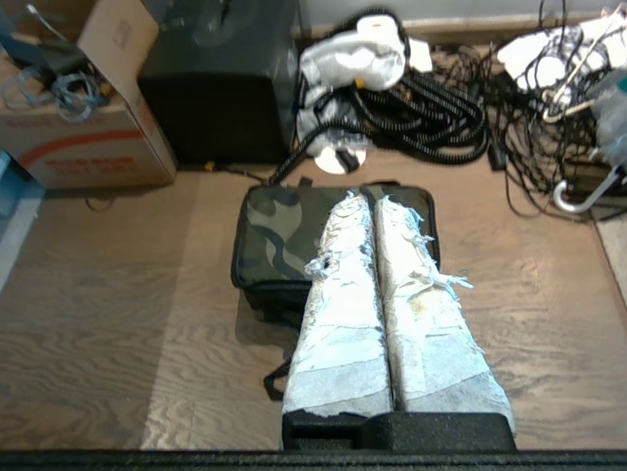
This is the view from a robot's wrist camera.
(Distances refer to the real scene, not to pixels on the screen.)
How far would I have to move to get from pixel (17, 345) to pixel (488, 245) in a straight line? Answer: 91.4 cm.
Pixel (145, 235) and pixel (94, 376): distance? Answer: 29.1 cm.
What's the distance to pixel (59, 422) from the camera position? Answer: 72.8 cm.
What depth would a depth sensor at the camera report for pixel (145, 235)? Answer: 90.9 cm.
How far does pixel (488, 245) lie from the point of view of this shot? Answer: 80.9 cm.
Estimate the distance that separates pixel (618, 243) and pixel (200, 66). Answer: 85.3 cm.
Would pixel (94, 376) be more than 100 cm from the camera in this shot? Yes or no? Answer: No.
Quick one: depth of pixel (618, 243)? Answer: 77.6 cm.
